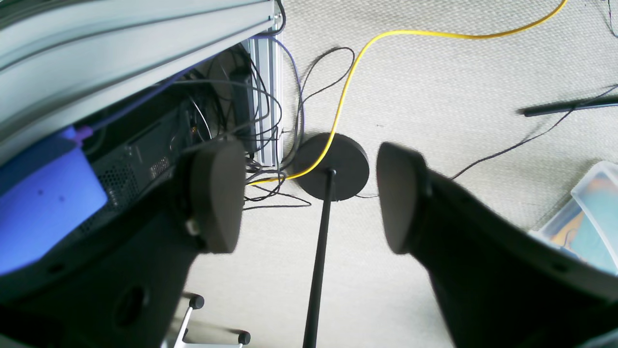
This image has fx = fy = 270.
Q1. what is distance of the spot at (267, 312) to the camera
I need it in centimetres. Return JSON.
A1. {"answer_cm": 136.3}

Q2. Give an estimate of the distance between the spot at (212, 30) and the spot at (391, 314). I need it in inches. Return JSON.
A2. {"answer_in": 51.5}

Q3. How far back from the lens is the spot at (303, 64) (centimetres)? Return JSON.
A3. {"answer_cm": 61.8}

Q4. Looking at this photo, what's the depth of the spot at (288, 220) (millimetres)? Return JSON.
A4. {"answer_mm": 939}

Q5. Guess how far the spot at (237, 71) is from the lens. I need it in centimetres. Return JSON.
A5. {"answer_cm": 62.5}

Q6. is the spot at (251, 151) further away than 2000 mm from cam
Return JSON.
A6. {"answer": false}

